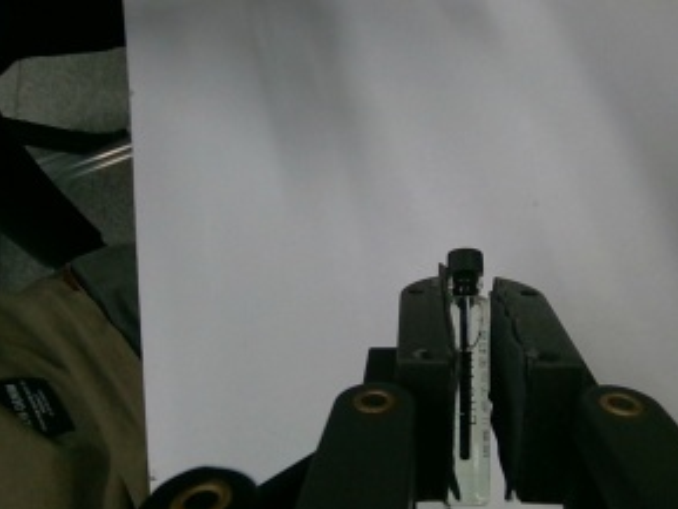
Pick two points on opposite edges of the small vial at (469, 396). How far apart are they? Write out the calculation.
Actual size ≈ 4.5 cm
Opposite edges: (469, 249), (469, 505)
Size in the image = 505 − 249 = 256 px
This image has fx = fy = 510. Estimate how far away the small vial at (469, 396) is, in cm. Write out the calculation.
Distance from the camera = focal length × actual size ÷ size in the image = 510 × 4.5 ÷ 256 = 9.0 cm
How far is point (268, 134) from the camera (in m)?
0.24
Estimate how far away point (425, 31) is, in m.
0.25
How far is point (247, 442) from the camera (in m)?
0.19
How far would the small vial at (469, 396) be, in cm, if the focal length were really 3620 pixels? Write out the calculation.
Distance from the camera = focal length × actual size ÷ size in the image = 3620 × 4.5 ÷ 256 = 63.6 cm
